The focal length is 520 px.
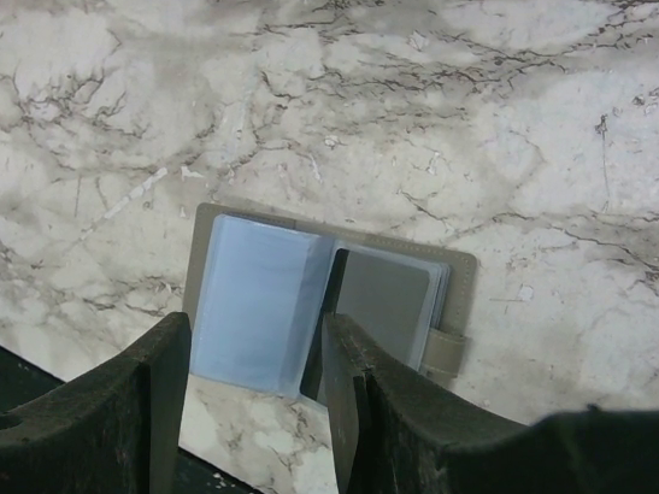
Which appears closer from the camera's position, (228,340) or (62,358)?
(228,340)

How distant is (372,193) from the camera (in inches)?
11.42

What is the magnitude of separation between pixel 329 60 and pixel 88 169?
0.627 ft

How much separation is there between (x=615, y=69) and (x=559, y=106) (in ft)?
0.088

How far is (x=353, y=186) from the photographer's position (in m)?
0.294

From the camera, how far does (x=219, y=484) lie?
1.063ft

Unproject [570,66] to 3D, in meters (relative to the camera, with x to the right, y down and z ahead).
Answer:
(0.112, -0.084, 0.257)

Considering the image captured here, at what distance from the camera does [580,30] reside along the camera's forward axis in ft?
0.840

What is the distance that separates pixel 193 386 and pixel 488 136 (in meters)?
0.230

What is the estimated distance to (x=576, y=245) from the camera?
256mm

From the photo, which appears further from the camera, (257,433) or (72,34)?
(72,34)

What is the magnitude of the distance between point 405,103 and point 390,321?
0.116 meters

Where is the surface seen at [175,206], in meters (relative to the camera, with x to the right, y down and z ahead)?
(-0.102, -0.026, 0.336)

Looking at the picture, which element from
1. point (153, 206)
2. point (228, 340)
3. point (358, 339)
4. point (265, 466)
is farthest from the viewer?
point (153, 206)

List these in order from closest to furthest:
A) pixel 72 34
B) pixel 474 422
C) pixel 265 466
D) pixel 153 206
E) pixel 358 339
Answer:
pixel 474 422 → pixel 358 339 → pixel 265 466 → pixel 153 206 → pixel 72 34

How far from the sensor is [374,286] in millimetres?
272

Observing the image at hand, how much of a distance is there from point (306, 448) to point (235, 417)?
0.163 feet

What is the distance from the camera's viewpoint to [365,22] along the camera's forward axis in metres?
0.292

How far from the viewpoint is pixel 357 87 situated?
294 millimetres

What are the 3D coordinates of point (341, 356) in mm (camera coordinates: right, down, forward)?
(2, 24, 114)

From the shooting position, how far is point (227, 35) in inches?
12.73

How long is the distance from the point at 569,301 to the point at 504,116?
0.095 metres
